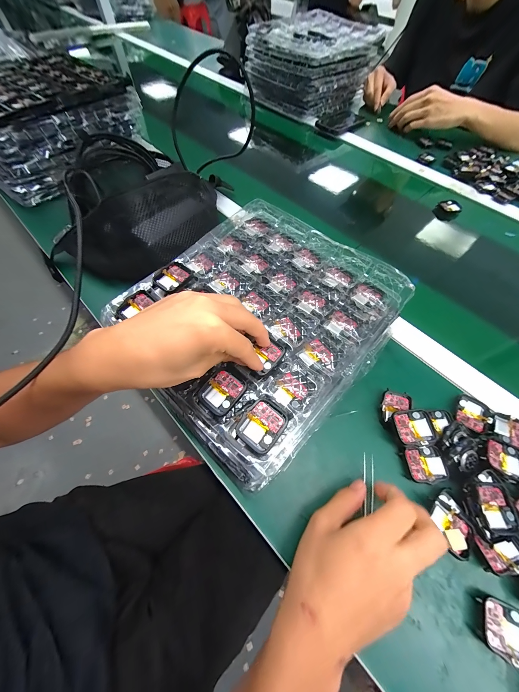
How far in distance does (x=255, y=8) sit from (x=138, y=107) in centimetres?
67.8

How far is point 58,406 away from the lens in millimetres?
226

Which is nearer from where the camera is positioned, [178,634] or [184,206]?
[178,634]

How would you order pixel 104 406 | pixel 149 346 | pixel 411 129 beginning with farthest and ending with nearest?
1. pixel 104 406
2. pixel 411 129
3. pixel 149 346

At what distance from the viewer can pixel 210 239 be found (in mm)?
335

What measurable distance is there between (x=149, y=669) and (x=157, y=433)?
733mm

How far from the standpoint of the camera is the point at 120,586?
311 mm

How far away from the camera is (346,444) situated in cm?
29.1

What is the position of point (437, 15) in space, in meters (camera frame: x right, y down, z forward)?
(0.559, -1.040, 0.757)

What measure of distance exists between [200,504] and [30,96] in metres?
0.71

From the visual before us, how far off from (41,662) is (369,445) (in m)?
0.40

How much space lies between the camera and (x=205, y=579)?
29.8 centimetres

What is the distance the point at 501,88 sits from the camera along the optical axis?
27.86 inches

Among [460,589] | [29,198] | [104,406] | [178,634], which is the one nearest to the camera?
[460,589]

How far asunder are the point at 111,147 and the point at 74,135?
0.386 feet

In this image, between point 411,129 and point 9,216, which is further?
point 9,216

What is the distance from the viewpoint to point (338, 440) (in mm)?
293

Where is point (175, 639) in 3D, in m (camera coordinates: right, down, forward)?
(-0.095, 0.331, 0.272)

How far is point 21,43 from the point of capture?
1.657 ft

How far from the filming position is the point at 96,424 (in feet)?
3.09

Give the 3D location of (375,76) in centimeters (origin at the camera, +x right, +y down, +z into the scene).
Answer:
(33.0, -76.6, 68.4)

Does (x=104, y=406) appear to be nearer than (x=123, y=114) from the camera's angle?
No

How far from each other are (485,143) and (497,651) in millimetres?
988
